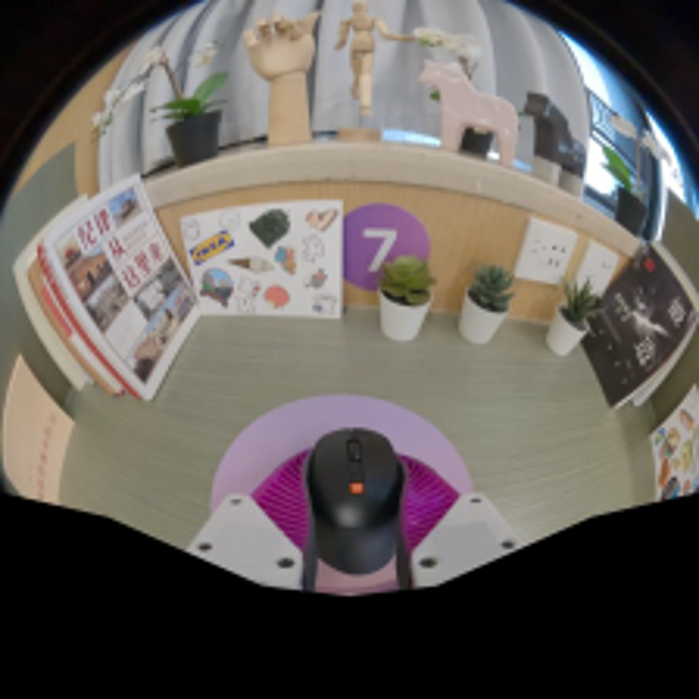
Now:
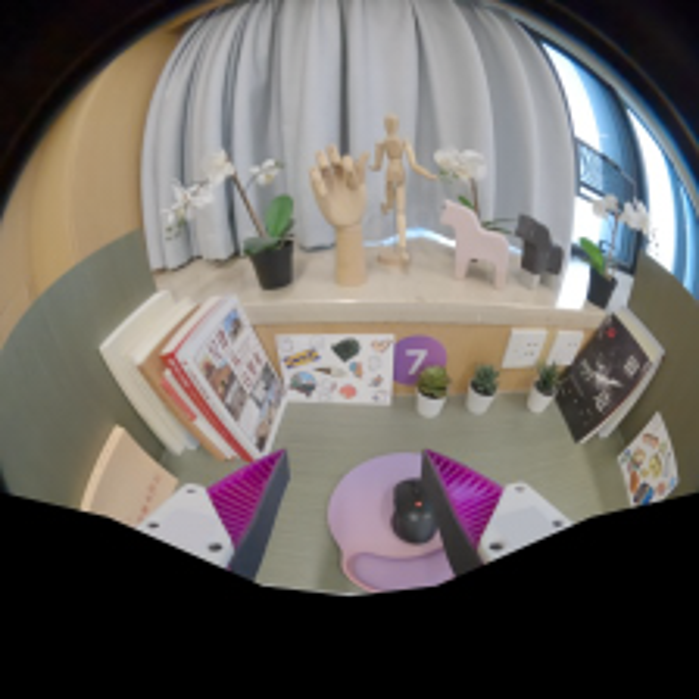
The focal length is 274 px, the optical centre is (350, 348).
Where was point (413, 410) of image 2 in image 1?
[376, 329]
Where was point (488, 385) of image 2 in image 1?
[496, 295]
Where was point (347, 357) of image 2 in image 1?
[272, 240]
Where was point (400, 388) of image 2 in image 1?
[357, 294]
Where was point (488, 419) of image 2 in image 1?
[492, 354]
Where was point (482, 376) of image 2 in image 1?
[486, 280]
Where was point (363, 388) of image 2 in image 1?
[298, 291]
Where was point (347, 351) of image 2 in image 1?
[272, 230]
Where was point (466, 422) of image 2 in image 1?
[459, 355]
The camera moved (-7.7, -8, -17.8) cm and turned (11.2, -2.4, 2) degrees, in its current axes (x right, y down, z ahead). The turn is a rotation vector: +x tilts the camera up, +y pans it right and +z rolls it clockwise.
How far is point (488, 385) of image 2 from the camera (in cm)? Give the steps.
Same point in image 1: (496, 295)
Lens distortion: too large to triangulate
Depth by eye ≈ 46.1 cm
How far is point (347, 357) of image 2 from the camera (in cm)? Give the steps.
Same point in image 1: (272, 240)
Lens distortion: too large to triangulate
Depth by eye ≈ 49.4 cm
